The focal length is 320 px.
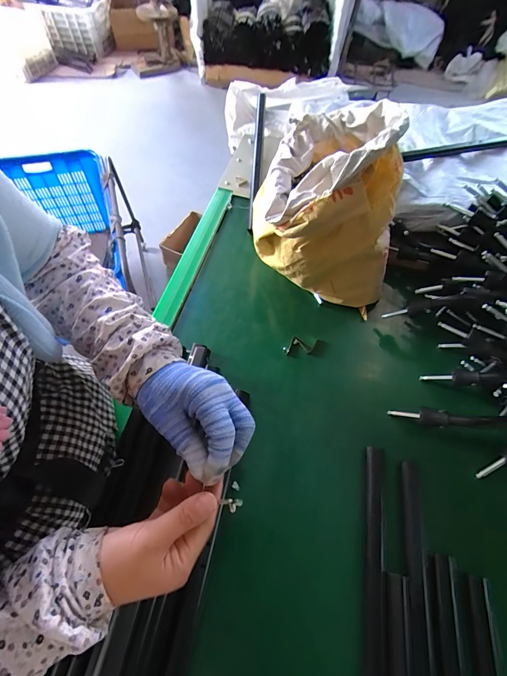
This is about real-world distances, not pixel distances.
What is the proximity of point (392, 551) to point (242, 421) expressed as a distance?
12.49 inches

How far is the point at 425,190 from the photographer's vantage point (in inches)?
23.79

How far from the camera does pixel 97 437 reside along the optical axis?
37.9cm

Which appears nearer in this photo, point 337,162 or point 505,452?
point 337,162

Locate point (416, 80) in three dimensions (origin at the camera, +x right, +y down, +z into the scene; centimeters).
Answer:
(105.2, -166.2, 206.0)

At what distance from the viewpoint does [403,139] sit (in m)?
0.664

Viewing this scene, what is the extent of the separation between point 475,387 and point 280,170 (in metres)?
0.432

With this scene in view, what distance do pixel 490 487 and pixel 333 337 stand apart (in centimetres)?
30.1

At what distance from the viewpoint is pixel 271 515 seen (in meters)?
0.462

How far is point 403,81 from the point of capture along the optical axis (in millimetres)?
2142

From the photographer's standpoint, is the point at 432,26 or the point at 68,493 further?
the point at 432,26

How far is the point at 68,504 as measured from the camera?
32.4cm

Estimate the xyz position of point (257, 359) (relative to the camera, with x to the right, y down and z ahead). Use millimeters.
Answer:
(7, 35, 532)

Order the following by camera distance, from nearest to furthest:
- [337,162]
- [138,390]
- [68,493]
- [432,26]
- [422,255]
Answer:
[138,390] < [68,493] < [337,162] < [422,255] < [432,26]

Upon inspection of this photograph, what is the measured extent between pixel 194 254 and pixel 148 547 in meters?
0.525

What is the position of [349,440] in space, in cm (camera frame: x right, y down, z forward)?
(14.5, 15.5, 48.4)

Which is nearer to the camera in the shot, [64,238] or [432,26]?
[64,238]

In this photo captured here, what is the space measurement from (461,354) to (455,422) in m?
0.136

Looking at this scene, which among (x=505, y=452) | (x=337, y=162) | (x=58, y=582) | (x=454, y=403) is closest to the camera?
(x=58, y=582)

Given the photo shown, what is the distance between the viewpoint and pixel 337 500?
0.453 m

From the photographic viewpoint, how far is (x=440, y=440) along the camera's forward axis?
0.477 meters

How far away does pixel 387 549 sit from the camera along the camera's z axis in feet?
1.387

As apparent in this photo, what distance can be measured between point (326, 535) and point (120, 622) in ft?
0.939
